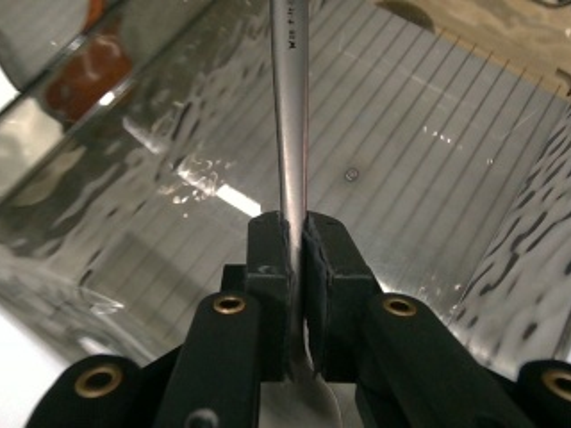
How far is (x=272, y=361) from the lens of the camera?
0.246 ft

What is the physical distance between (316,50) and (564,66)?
0.450ft

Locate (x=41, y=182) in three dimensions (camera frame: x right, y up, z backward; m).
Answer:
(-0.076, 0.010, -0.114)

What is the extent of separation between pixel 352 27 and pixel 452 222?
0.13 meters

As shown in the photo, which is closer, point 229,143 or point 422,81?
point 229,143

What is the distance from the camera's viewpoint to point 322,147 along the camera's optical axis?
0.676 ft

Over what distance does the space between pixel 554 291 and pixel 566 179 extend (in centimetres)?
6.7

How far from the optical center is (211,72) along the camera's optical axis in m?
0.17

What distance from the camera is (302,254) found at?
3.66 inches

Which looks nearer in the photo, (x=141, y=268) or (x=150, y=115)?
(x=150, y=115)

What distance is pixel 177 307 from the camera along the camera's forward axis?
17.4 cm

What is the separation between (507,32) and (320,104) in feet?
0.38

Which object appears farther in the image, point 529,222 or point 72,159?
point 529,222

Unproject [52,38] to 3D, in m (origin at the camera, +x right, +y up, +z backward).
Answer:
(-0.139, 0.105, -0.219)

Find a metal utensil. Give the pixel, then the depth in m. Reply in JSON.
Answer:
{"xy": [289, 107], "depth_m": 0.094}

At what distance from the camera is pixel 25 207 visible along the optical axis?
11.4cm

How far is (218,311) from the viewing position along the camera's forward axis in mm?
67

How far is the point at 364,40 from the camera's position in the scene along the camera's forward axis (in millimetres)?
232
